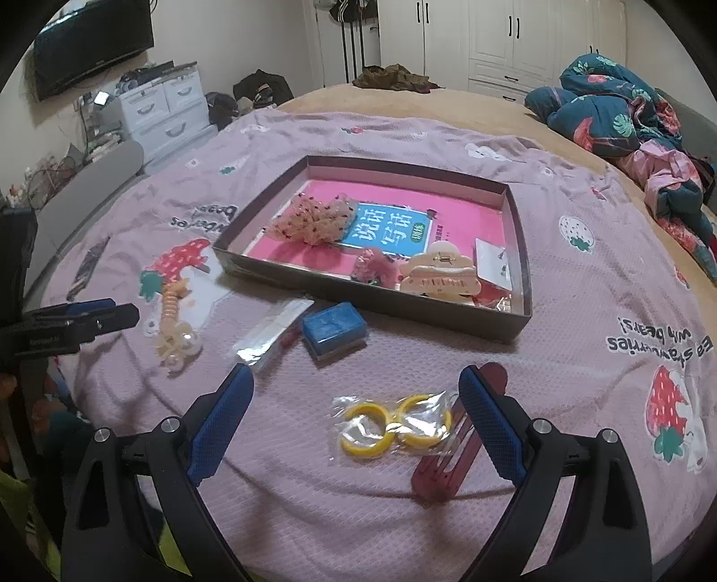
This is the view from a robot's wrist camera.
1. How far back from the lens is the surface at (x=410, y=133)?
50.2cm
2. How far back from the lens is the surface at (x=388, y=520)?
12.4cm
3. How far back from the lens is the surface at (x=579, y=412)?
15.0cm
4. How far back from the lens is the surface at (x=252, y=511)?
13.2cm
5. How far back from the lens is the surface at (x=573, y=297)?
22.4cm
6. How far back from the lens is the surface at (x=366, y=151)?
43.4cm
